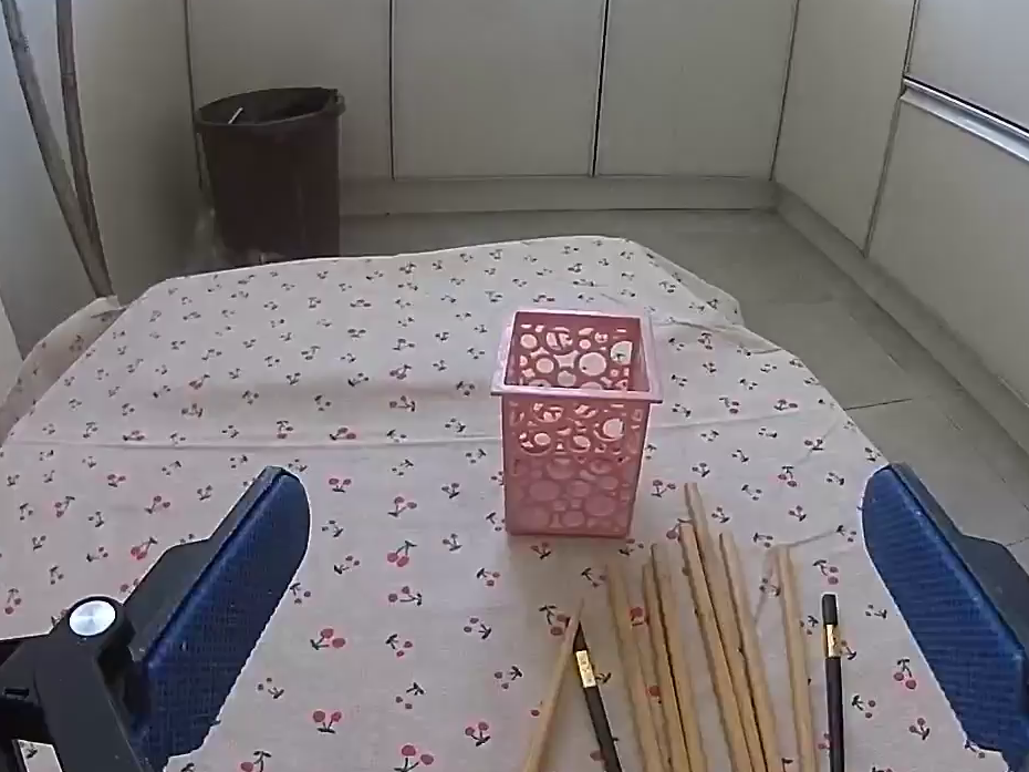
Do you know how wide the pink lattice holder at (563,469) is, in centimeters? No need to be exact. That'd be about 7cm.
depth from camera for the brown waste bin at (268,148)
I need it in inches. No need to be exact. Estimated at 37in.
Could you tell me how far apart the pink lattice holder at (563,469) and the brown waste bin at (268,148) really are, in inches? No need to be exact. My estimate is 32in.
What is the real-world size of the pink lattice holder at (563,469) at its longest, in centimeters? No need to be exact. Estimated 12cm.
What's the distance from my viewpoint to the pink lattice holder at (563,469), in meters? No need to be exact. Depth: 0.34m.
